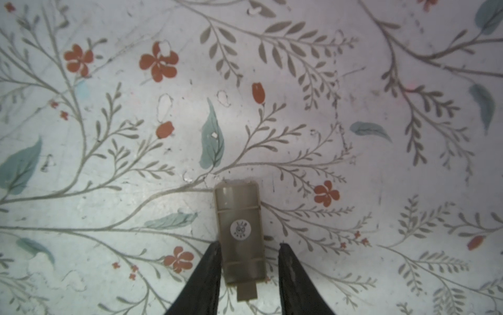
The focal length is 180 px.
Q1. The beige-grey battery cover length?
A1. I'd put the beige-grey battery cover at 0.062 metres.

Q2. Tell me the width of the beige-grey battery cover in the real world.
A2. 0.023 metres

